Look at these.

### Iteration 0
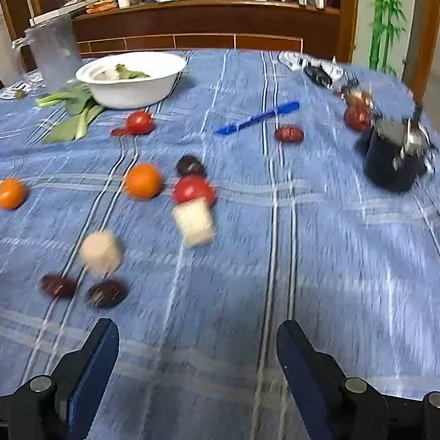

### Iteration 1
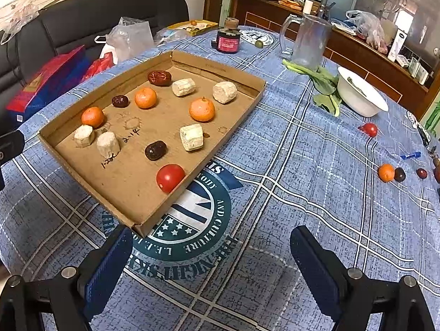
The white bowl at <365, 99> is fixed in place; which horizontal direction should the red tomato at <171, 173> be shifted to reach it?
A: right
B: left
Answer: A
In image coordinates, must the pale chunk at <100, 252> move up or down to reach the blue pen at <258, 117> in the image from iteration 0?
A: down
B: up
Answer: B
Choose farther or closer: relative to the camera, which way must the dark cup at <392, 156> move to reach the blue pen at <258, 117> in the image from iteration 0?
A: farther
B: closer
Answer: A
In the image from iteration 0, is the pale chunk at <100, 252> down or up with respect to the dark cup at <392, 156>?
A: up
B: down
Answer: B
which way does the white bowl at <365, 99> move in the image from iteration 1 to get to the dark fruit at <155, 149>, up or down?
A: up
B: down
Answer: B
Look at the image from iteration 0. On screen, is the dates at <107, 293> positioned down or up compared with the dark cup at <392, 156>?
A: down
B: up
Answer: A
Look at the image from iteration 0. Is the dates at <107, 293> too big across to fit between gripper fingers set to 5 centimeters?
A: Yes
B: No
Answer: B
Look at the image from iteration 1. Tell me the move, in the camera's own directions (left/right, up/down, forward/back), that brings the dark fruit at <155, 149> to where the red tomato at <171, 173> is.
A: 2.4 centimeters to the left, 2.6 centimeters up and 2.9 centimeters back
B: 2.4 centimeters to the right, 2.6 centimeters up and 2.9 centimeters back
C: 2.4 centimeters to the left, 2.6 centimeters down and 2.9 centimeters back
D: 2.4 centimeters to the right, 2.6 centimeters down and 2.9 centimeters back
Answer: D
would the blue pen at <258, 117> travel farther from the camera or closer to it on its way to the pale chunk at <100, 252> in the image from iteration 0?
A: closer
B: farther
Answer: A
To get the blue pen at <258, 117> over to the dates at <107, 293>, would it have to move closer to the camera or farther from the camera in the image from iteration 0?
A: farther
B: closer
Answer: B
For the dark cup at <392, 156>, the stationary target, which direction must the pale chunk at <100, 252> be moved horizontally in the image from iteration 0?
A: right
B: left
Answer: A
